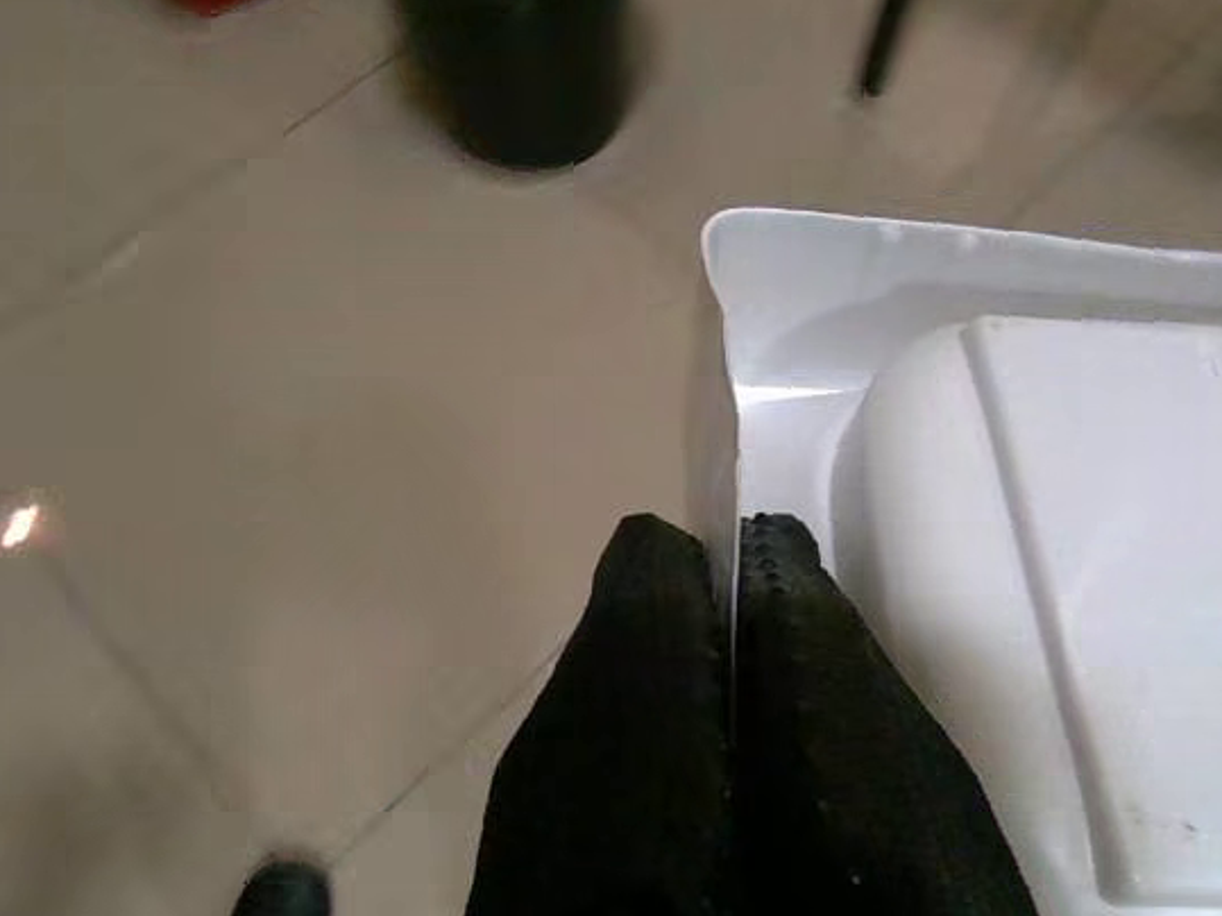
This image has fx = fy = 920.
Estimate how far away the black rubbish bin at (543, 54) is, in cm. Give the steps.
True size ≈ 18.7 cm
Edge pixels: (416, 54), (624, 54)
Size in pixels = 624 − 416 = 208 px
Depth = focal length × true size / size in pixels = 920 × 18.7 / 208 = 82.7 cm
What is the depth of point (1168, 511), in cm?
10.1
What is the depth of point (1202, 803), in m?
0.08
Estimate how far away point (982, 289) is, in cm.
11.1
